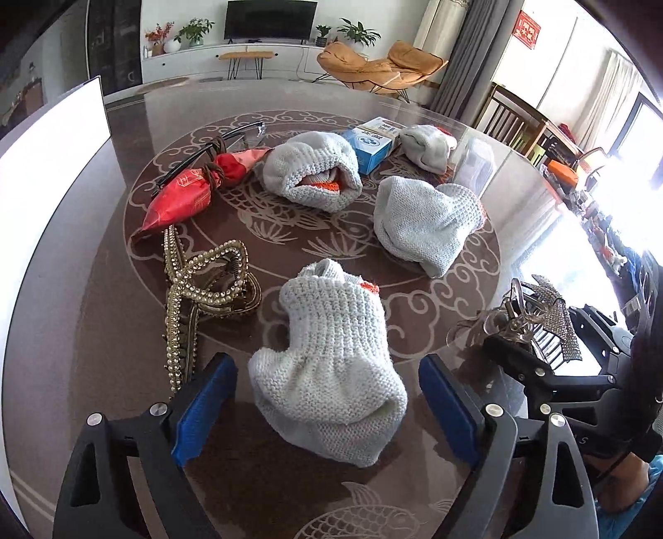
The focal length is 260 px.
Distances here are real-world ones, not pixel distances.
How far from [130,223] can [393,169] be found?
0.252 m

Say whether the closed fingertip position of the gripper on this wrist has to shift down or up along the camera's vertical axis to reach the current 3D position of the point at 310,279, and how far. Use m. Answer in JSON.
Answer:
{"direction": "up", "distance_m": 0.038}

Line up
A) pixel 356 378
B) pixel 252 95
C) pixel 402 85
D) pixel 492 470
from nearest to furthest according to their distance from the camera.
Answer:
pixel 492 470 → pixel 356 378 → pixel 252 95 → pixel 402 85

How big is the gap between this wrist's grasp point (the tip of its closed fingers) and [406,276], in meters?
0.082

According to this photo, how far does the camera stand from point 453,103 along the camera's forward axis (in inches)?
69.23

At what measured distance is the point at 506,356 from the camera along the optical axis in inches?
4.94

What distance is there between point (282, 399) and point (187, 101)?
0.443 metres

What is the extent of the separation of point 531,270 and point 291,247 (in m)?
0.257

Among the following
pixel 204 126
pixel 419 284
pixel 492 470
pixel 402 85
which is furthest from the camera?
pixel 402 85

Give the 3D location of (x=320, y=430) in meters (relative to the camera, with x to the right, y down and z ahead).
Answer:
(-0.001, 0.050, 0.081)

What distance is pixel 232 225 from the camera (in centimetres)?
16.5

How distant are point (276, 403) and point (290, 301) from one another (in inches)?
1.65

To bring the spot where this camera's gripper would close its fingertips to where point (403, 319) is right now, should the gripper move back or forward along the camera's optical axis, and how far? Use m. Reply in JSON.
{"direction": "forward", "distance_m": 0.021}

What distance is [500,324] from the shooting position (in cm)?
16.5

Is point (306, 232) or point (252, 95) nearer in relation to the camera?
point (306, 232)

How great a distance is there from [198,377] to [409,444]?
11.0 centimetres

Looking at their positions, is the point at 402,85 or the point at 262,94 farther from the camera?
the point at 402,85

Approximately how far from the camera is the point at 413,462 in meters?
0.108

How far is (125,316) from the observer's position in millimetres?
117

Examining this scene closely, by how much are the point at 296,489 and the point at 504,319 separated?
190 millimetres

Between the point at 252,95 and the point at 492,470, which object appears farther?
the point at 252,95

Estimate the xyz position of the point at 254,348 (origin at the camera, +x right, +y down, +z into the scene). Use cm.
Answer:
(-3.6, 3.2, 12.6)

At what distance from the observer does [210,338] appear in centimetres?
12.4

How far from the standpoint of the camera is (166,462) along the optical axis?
4.7 cm

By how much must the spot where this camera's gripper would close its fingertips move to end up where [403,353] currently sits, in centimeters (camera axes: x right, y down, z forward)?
(4.6, 0.3, 0.9)

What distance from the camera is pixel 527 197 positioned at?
1.073 feet

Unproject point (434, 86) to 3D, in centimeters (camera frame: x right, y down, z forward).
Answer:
(113.2, -207.2, 183.1)
